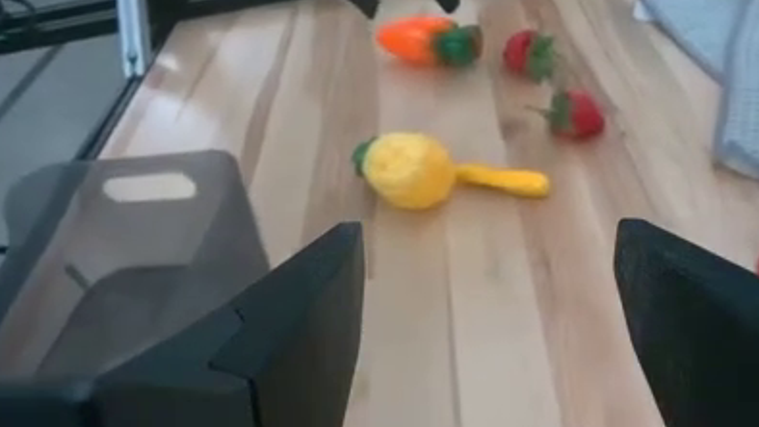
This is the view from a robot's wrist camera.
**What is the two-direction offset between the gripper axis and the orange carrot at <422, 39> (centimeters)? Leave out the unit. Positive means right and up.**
[-1.8, -4.9]

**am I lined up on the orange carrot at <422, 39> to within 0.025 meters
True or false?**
false

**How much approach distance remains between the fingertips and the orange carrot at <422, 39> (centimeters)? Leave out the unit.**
40.2

